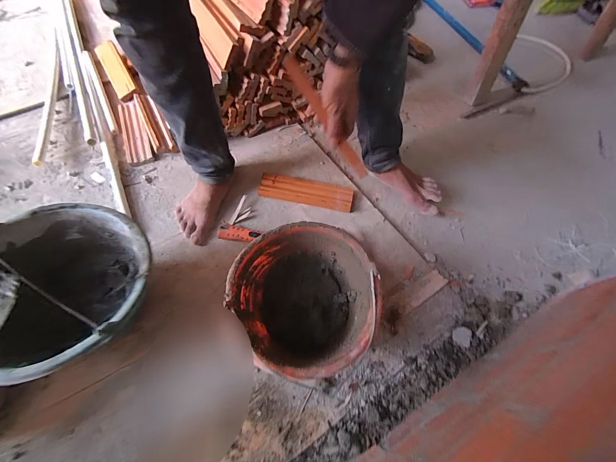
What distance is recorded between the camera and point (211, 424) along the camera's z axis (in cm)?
51.5

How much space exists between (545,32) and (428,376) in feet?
4.862

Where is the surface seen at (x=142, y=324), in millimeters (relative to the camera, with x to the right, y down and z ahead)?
(-333, 188, 584)

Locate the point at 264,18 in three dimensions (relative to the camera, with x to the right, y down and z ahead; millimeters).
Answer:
(-95, -465, 634)

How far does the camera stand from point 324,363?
0.406m

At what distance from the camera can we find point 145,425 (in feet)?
1.650

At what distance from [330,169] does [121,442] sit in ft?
2.291

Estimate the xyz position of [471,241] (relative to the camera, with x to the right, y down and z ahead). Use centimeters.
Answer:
(38.8, 2.6, 68.8)

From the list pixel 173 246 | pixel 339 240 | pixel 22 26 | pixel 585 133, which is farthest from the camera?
pixel 585 133

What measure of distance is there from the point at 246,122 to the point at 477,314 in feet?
2.311

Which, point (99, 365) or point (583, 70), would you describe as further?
point (583, 70)

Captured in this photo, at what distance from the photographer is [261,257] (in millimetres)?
523

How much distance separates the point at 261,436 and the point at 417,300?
1.274 ft

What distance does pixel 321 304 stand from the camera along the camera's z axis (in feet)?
1.880

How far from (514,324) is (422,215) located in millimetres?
294

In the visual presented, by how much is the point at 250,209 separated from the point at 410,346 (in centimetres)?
45.9

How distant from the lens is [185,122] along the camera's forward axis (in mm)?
515

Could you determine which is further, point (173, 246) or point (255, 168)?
point (255, 168)

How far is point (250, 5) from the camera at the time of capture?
25.10 inches

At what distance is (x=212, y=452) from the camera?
49.3 cm

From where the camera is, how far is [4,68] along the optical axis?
36.41 inches

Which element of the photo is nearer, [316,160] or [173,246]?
[173,246]

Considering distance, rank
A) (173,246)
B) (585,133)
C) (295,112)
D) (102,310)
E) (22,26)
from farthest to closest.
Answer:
(585,133), (22,26), (295,112), (173,246), (102,310)
